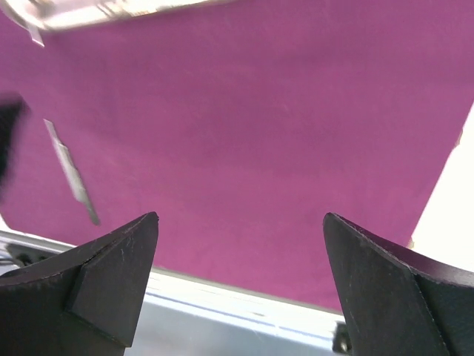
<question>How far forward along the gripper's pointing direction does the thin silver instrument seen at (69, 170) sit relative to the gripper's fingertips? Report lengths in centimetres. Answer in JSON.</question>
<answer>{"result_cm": 17.2}</answer>
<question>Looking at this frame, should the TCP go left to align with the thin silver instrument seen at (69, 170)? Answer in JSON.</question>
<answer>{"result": true}</answer>
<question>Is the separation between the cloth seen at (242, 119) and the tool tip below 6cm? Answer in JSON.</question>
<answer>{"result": false}</answer>
